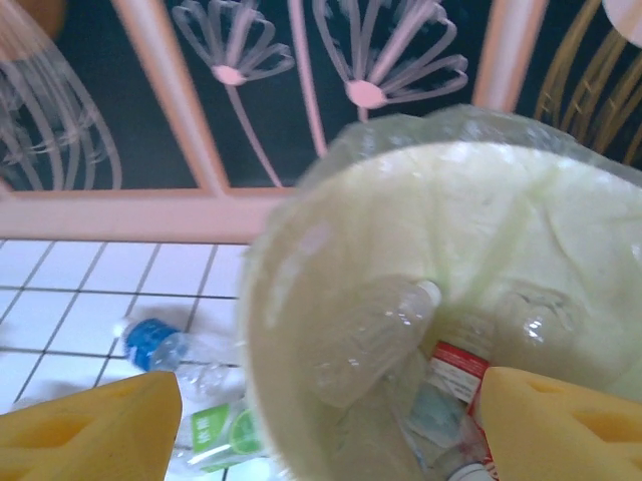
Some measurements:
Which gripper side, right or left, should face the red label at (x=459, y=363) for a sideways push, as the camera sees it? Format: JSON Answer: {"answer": "right"}
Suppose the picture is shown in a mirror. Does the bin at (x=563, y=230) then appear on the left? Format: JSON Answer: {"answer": "yes"}
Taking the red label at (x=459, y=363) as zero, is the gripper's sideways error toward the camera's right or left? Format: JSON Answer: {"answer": "left"}
